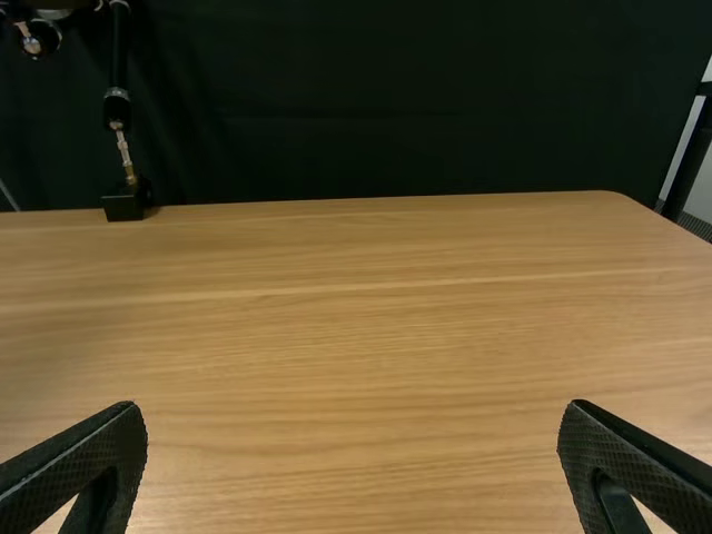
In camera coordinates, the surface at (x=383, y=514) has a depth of 23.1 cm.
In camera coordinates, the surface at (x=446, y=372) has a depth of 32.5 cm.
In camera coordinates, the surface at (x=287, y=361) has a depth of 33.5 cm.
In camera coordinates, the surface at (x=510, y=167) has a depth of 72.7 cm.
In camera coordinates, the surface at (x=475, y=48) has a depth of 62.9 cm.
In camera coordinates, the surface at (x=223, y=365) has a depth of 33.1 cm.
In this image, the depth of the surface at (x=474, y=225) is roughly 54.7 cm.
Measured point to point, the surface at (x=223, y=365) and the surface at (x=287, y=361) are 4.9 cm apart.
